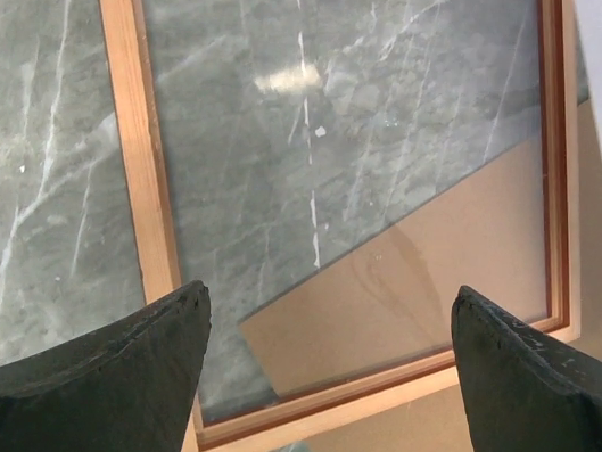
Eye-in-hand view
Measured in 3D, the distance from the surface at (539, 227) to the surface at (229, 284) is 26.4 centimetres.
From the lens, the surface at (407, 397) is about 33.6 centimetres away.
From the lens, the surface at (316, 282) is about 32.4 centimetres away.
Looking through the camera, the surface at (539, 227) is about 39.6 centimetres away.
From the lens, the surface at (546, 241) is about 39.9 centimetres away.
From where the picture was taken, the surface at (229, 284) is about 30.3 centimetres away.
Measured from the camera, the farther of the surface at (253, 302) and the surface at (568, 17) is the surface at (568, 17).
